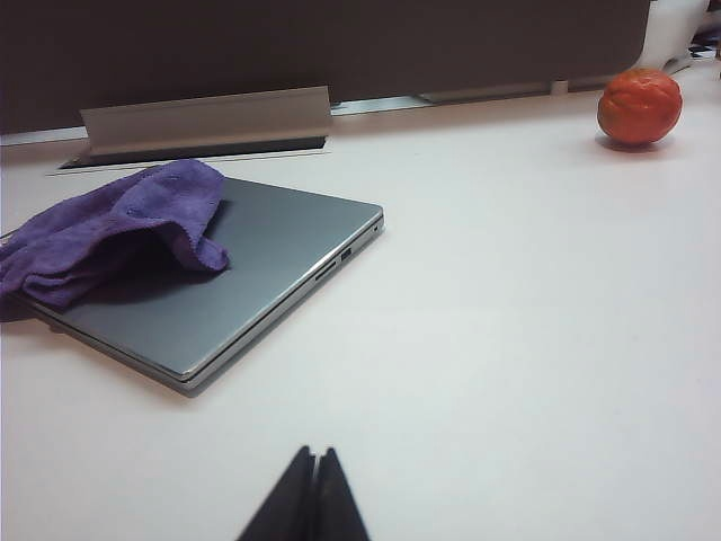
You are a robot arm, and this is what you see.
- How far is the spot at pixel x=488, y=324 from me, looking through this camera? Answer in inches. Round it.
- I'd say 13 in.
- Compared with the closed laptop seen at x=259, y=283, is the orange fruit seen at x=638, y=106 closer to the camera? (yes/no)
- No.
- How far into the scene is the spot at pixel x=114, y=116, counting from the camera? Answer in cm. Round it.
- About 75 cm from the camera.
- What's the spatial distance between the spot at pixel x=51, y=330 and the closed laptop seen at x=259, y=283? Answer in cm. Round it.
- That's roughly 16 cm.
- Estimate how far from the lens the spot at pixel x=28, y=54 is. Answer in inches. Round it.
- Around 29 in.
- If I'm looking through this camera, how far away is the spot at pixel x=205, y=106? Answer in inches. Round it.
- About 29 in from the camera.
